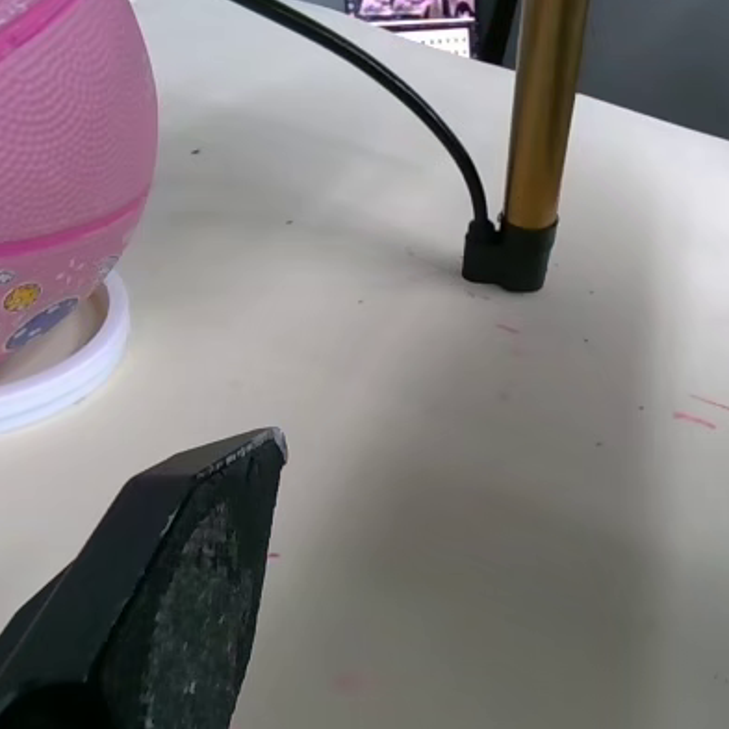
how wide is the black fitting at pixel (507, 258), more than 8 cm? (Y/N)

N.

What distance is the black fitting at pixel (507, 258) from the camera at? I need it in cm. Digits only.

36.9

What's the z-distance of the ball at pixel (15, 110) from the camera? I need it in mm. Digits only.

178

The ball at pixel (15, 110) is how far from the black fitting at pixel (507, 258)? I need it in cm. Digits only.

23.2

